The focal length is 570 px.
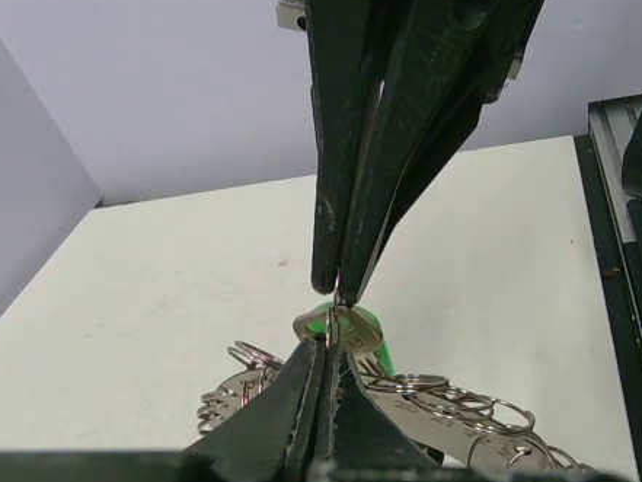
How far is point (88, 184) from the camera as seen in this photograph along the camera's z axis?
93.6 cm

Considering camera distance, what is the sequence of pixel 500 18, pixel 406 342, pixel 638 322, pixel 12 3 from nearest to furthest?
pixel 500 18 → pixel 638 322 → pixel 406 342 → pixel 12 3

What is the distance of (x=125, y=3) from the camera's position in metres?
0.749

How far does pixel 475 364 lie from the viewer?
448mm

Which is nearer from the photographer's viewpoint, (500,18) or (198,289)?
(500,18)

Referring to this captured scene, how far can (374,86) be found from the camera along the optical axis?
14.0cm

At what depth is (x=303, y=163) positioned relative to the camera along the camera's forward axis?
0.841 meters

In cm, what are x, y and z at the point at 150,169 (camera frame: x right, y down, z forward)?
(-26.2, -10.9, 90.8)

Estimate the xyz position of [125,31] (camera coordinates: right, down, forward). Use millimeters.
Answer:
(-252, -270, 773)

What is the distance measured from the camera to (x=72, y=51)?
81.0 cm

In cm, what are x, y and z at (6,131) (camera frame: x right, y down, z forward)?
(-42.5, -14.6, 80.3)

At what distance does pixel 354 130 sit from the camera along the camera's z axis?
0.466 ft

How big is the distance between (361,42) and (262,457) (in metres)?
0.095

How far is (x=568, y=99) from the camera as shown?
0.695m

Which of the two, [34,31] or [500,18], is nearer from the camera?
[500,18]

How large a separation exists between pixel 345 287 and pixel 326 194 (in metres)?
0.026

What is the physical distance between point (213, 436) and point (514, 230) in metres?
0.523

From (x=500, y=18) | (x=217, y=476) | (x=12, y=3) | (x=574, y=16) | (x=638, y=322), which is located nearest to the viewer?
(x=217, y=476)

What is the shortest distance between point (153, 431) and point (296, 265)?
0.226 metres

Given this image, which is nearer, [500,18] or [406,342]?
[500,18]

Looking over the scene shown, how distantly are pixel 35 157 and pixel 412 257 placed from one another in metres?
0.580

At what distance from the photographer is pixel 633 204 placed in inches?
20.80

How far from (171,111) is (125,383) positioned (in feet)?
1.388
